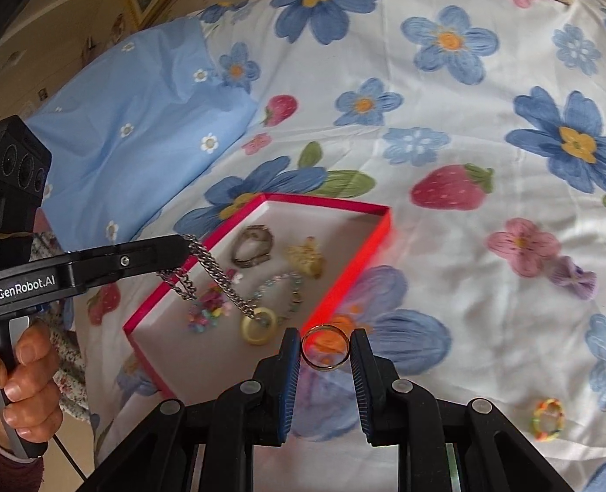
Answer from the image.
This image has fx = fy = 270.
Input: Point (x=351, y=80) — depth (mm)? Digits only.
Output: 490
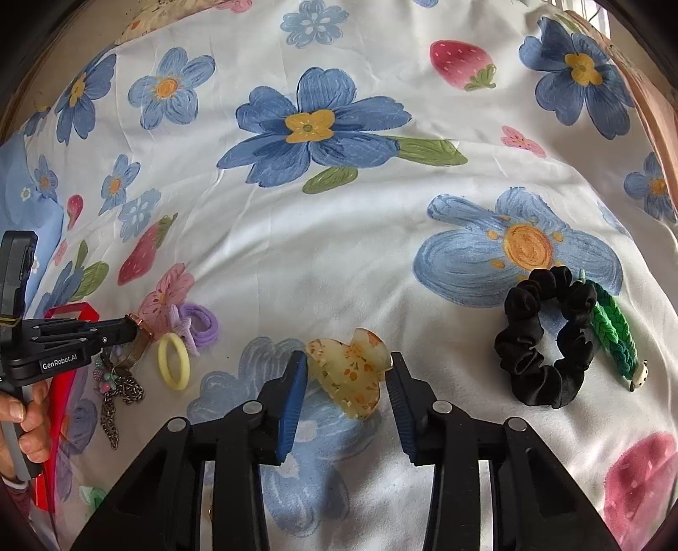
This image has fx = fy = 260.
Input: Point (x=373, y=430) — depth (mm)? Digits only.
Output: 110
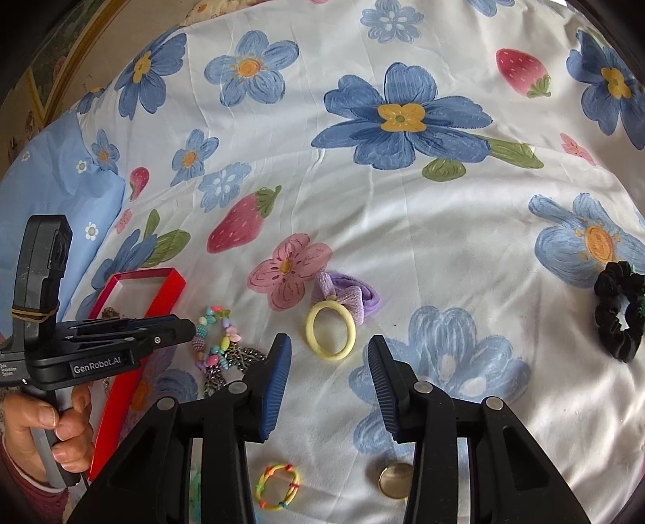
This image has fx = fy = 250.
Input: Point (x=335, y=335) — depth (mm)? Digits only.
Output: 163
